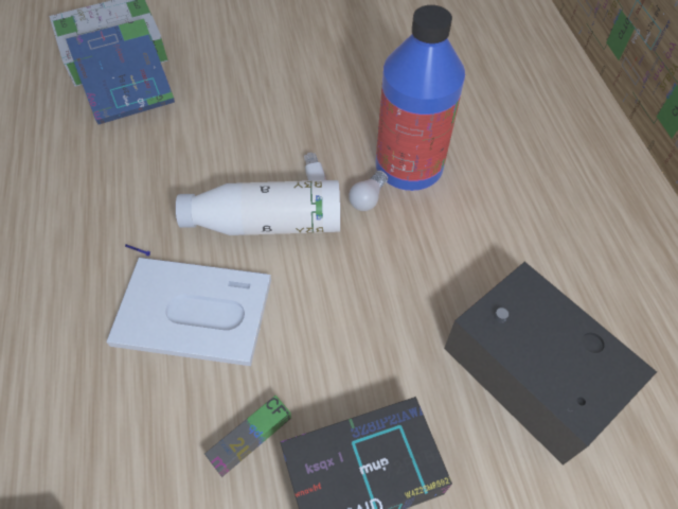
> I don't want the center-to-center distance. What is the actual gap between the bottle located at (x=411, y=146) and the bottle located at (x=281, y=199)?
2.0 inches
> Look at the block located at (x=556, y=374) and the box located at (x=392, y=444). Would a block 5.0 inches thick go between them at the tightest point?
no
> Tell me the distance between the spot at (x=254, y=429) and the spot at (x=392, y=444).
4.0 inches
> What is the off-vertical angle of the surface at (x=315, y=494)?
90°
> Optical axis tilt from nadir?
32°
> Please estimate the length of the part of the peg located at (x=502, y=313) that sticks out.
0.3 inches
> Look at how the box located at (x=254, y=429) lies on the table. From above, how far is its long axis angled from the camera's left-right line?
42°
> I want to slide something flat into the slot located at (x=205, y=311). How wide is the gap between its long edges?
1.1 inches
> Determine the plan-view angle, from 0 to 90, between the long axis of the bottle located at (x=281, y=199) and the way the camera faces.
87°
